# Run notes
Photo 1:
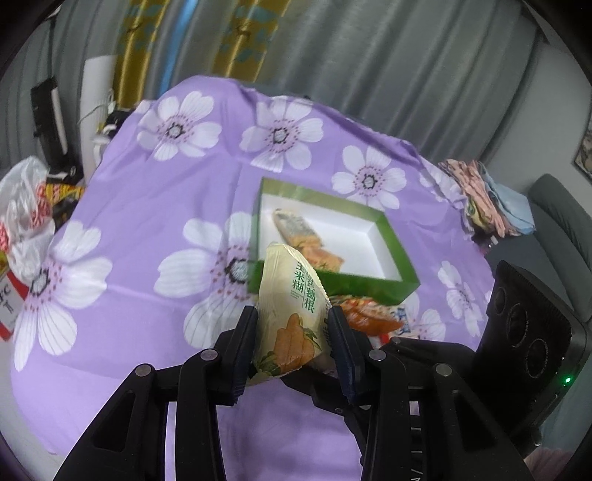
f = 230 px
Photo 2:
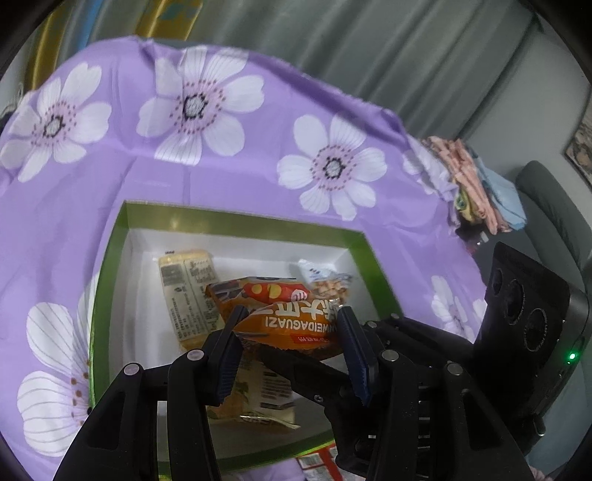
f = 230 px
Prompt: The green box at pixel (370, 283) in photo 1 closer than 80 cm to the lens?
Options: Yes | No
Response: Yes

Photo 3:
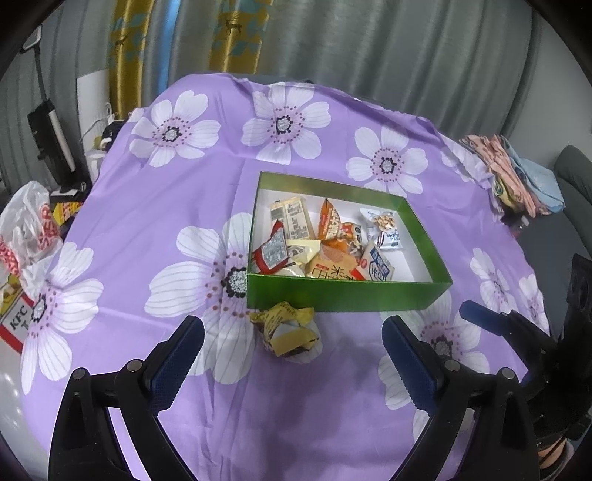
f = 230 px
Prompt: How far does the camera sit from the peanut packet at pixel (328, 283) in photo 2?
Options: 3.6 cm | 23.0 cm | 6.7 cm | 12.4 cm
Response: 23.0 cm

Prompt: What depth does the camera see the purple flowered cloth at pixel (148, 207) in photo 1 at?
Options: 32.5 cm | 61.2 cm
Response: 32.5 cm

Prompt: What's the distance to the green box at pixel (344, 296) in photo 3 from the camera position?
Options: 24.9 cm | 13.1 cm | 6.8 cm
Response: 24.9 cm

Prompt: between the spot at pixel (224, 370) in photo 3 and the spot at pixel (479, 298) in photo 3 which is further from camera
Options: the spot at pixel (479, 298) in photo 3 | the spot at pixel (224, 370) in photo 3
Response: the spot at pixel (479, 298) in photo 3

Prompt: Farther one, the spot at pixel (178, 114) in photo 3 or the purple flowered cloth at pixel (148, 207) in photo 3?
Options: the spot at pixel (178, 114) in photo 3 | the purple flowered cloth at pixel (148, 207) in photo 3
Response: the spot at pixel (178, 114) in photo 3

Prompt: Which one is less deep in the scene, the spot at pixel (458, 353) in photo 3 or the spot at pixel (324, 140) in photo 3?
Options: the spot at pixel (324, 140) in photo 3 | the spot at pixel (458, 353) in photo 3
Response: the spot at pixel (458, 353) in photo 3

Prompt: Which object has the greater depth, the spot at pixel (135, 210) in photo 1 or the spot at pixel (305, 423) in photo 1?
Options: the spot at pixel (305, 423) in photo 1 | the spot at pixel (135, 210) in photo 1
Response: the spot at pixel (135, 210) in photo 1

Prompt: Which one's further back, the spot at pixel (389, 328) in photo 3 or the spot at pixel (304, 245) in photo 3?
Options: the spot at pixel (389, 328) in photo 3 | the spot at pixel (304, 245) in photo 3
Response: the spot at pixel (304, 245) in photo 3

